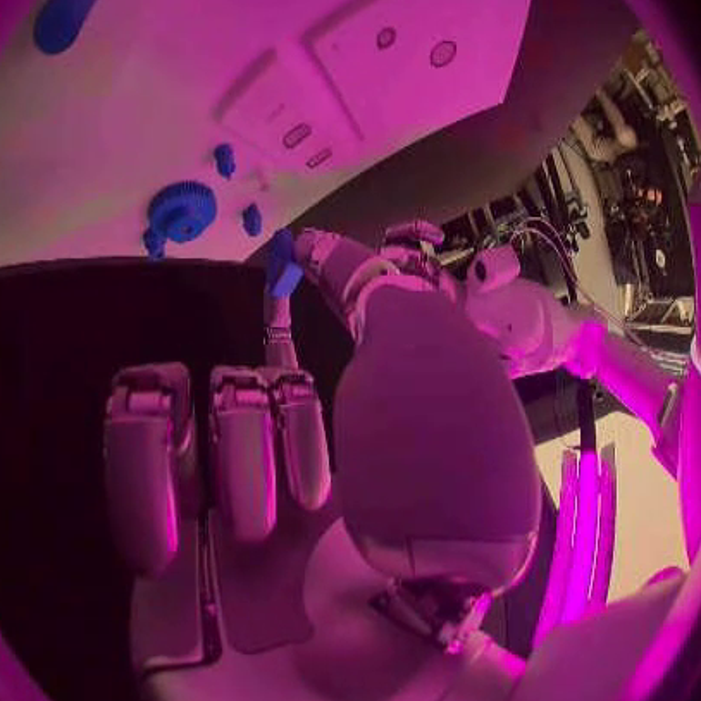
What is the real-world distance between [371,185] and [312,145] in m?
0.142

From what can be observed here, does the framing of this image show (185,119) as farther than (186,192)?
No

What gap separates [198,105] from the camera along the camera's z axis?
3.52 inches

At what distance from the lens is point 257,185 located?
7.56 inches

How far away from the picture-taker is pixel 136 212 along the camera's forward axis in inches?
5.06

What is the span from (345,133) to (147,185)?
6.61 inches

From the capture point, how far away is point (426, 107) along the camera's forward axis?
0.538 ft

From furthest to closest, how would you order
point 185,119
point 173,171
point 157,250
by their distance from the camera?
1. point 157,250
2. point 173,171
3. point 185,119

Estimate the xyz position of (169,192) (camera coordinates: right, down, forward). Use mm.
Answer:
(-141, -102, 131)

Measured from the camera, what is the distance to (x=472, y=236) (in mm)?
1577

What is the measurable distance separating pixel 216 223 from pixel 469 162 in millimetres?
376

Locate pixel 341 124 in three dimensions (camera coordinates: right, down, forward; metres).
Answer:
(-0.004, -0.150, 0.158)

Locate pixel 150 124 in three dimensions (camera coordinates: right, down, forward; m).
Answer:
(-0.116, -0.109, 0.079)

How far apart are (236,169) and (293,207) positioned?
0.370ft

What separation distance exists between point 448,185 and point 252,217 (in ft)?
1.153

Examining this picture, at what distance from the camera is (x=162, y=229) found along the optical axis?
0.150 meters

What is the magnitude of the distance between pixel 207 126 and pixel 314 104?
0.248ft

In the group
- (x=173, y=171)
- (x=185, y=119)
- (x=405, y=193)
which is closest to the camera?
(x=185, y=119)

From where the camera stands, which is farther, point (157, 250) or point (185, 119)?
point (157, 250)

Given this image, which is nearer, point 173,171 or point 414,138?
point 173,171

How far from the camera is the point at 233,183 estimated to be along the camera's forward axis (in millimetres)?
171

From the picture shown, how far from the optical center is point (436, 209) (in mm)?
481

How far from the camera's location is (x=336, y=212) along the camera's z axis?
329mm
